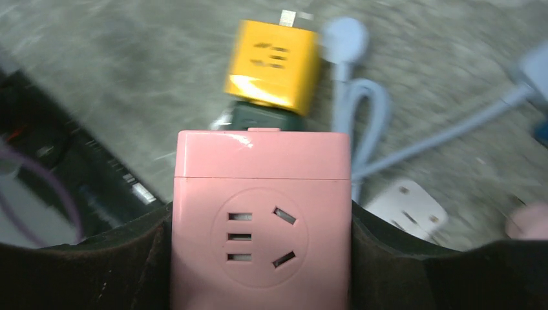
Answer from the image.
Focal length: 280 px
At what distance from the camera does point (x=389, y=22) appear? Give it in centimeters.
24.2 centimeters
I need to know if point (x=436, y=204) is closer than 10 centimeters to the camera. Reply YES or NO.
NO
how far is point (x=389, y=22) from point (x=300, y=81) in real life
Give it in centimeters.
10.6 centimeters
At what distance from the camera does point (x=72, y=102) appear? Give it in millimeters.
343 millimeters
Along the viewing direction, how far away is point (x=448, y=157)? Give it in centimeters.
24.8 centimeters
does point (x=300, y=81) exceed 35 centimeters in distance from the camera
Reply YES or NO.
NO
